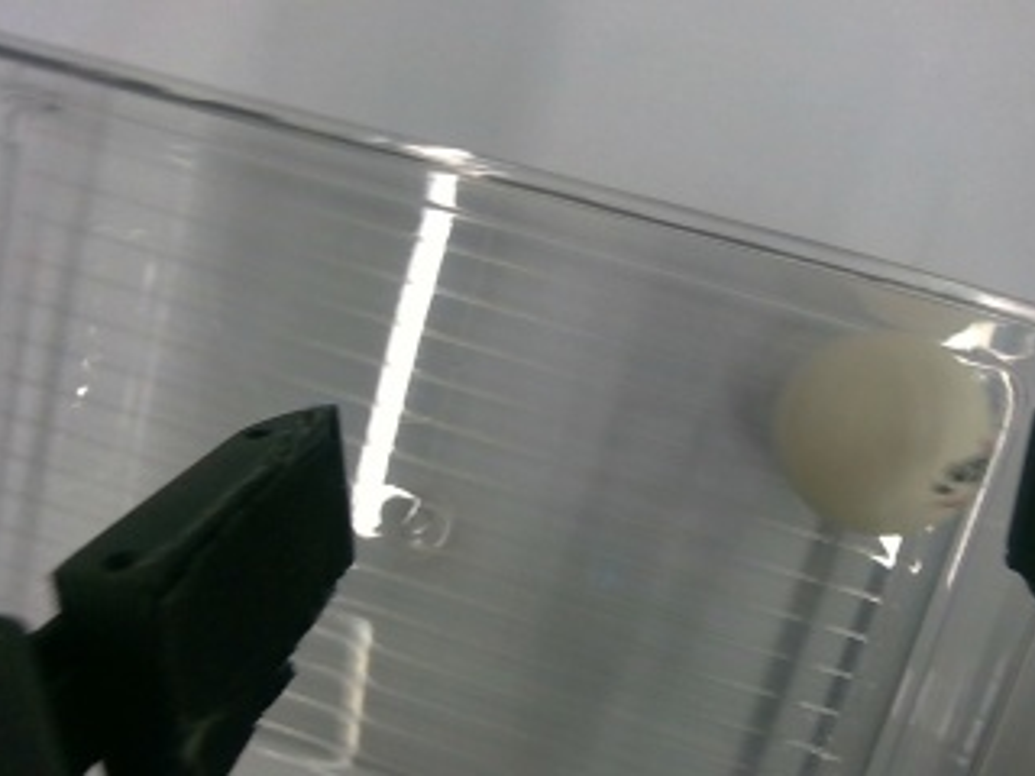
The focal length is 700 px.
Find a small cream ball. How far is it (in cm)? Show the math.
Position in the image: (878, 431)
Endpoints: (790, 478), (983, 381)
Apparent span = √((983 - 790)² + (478 - 381)²) = 216 px
Actual span ≈ 4.9 cm
Distance = focal length · actual span / apparent span = 700 · 4.9 / 216 = 15.9 cm
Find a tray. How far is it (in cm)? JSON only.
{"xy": [176, 244], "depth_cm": 17.0}
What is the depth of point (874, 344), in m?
0.155
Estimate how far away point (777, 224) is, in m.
0.157
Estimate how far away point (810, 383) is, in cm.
15.8
